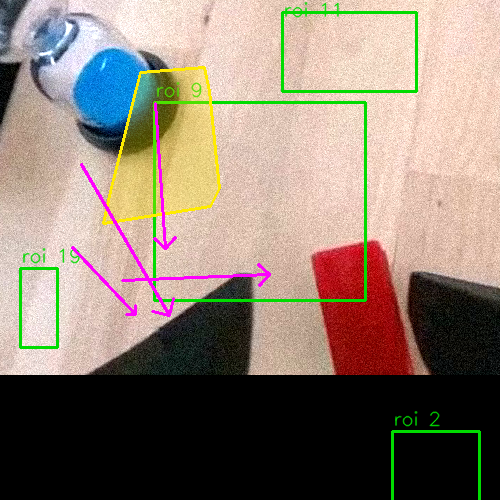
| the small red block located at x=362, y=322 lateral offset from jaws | right: 0.5 cm |
